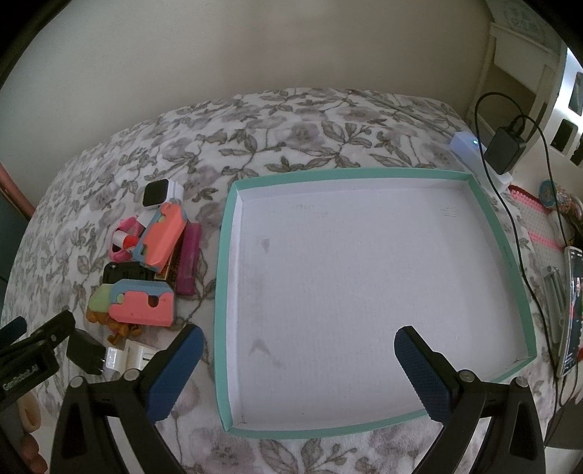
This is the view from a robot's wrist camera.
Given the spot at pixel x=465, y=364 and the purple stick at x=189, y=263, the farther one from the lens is the purple stick at x=189, y=263.
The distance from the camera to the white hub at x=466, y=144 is 25 centimeters.
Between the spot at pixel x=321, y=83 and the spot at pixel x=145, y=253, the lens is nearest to the spot at pixel x=145, y=253.
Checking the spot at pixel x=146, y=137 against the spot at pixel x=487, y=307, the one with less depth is the spot at pixel x=487, y=307.
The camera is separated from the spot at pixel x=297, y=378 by 15 centimeters.
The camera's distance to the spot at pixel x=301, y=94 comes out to 39 centimeters.
